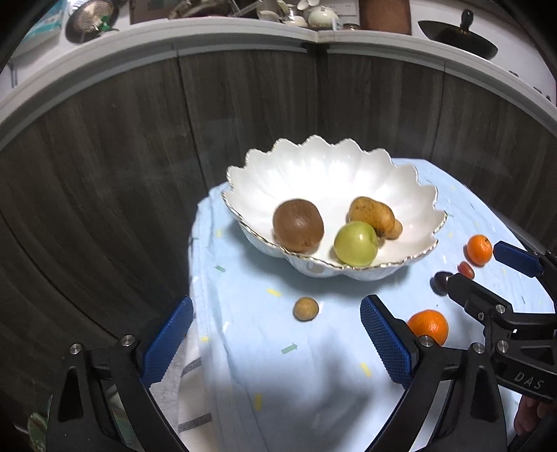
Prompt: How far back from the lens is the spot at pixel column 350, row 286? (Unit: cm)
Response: About 21.4 cm.

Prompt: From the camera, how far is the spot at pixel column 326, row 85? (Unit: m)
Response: I'd estimate 0.524 m.

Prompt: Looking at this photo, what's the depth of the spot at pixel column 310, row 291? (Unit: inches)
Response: Maybe 8.4 in.

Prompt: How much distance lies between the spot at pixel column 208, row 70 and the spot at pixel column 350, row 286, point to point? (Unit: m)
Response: Roughly 0.432 m.

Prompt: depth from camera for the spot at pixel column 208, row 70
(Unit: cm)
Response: I'd estimate 30.1 cm.

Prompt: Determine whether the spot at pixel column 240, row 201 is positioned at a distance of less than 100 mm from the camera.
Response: no

